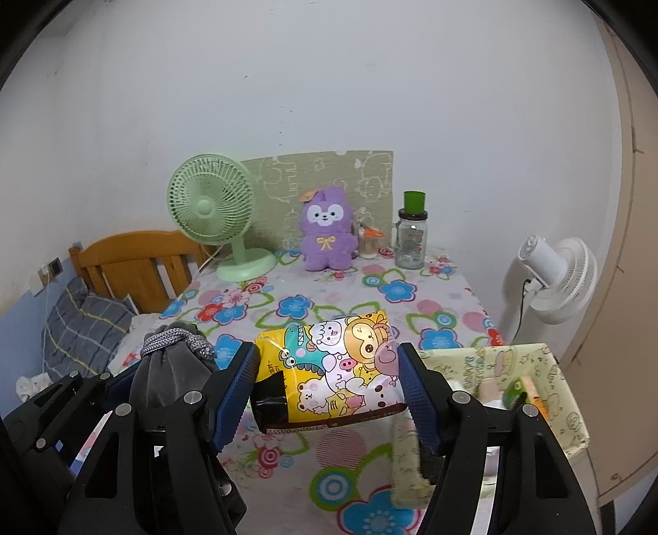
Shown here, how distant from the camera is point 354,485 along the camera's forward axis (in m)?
0.21

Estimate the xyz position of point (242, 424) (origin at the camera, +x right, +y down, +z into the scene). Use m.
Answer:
(-0.112, 0.189, 0.287)

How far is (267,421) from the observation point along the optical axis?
0.10m

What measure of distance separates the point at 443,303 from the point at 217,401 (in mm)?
494

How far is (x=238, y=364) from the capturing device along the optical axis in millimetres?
97

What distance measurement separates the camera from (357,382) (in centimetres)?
10.7

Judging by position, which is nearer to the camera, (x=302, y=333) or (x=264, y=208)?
(x=302, y=333)

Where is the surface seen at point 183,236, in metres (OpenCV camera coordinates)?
(-0.475, -0.150, 0.734)

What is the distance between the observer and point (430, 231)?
27.78 inches

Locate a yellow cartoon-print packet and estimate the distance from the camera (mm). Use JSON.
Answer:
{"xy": [333, 370], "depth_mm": 112}

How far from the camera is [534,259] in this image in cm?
53.6

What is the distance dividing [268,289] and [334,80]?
57.6cm

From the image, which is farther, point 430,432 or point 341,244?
point 341,244

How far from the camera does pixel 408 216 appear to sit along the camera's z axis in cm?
55.4

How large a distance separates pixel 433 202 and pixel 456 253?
18.6 cm

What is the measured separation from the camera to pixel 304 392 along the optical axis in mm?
107

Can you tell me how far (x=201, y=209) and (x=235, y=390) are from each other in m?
0.50

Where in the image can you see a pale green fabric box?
(547, 370)

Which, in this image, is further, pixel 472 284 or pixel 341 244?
pixel 472 284

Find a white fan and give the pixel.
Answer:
[554, 279]
